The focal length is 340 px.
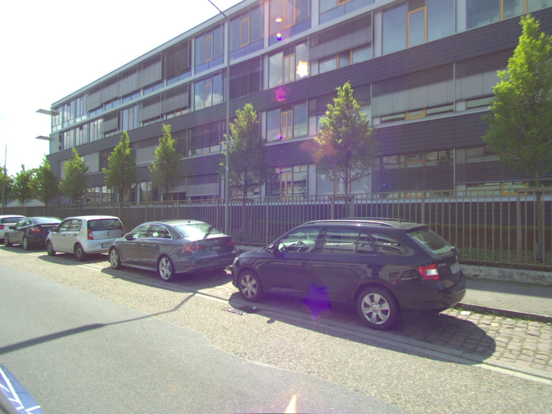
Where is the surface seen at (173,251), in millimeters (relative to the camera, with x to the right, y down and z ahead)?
(-2333, 983, 7841)

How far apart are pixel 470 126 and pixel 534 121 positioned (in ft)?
24.8

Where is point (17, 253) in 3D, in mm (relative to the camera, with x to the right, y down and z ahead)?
(-9362, 1642, 12574)

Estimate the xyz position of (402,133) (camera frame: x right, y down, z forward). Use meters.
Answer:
(6.24, -3.50, 16.87)

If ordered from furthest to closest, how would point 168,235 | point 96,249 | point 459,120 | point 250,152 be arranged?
point 459,120 > point 250,152 > point 96,249 > point 168,235

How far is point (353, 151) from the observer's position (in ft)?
35.6

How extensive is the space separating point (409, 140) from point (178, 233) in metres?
12.9

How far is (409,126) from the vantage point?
1671 cm

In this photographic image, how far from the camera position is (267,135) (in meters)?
14.9

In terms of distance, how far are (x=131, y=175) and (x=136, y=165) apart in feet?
2.13

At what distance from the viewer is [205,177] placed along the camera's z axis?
87.3ft

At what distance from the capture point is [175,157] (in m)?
17.6

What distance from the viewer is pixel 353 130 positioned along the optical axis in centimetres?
1091

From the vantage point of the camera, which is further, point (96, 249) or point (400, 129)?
point (400, 129)

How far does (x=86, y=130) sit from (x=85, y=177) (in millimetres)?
19422

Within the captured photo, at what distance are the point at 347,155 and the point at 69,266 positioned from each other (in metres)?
8.65

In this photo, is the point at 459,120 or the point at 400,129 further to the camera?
the point at 400,129

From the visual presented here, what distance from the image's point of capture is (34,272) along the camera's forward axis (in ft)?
27.5

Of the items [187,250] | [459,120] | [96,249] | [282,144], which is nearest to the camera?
[187,250]

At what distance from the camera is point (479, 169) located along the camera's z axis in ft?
49.0

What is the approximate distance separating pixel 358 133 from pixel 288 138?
36.3 feet

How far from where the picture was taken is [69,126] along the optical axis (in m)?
44.3

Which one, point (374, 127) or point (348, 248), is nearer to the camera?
point (348, 248)
